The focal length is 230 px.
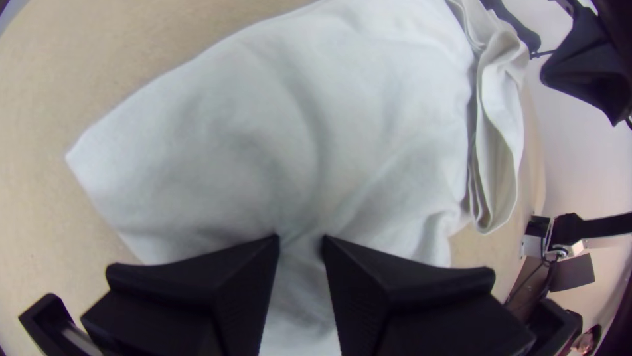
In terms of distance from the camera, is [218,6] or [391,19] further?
[391,19]

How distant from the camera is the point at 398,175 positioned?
119 mm

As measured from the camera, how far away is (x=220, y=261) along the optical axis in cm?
6.1

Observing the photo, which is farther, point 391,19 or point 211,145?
point 391,19

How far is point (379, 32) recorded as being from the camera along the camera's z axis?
0.369ft

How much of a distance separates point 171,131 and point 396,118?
11.1 cm

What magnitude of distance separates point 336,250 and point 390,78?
0.095 metres

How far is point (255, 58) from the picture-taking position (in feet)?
0.297

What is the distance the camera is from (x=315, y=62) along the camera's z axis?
99 mm

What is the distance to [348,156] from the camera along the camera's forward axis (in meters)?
0.109

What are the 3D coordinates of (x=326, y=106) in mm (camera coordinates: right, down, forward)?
(5, -33, 103)

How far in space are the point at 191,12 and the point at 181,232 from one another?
0.113m

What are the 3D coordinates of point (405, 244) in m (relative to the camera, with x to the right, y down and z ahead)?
(0.052, 0.038, 0.122)

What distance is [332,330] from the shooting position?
114mm

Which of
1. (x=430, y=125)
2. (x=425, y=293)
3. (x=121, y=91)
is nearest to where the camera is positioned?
(x=425, y=293)

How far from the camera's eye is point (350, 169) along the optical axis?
0.110 m

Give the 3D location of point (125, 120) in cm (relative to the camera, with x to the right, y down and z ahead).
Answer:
(-8.3, -2.6, 7.3)

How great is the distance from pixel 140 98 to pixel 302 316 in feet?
0.451

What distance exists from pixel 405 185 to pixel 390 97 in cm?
4.8

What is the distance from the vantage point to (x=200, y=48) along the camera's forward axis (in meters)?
0.090

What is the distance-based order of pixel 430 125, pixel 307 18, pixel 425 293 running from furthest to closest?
pixel 430 125
pixel 307 18
pixel 425 293

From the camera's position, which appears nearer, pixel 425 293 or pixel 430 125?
pixel 425 293

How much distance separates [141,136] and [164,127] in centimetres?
1.2
